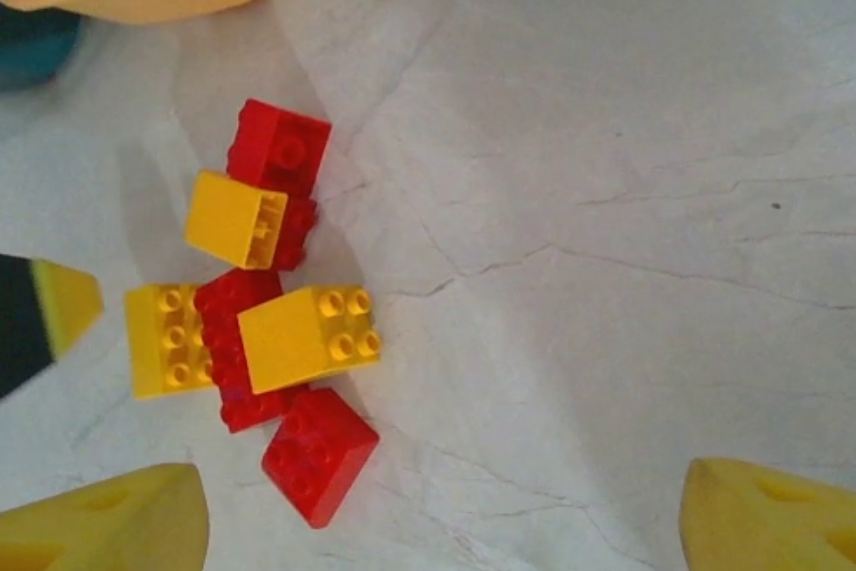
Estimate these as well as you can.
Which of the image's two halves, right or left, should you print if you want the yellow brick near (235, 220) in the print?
left
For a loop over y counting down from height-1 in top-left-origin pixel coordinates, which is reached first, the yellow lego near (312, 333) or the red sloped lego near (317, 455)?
the red sloped lego
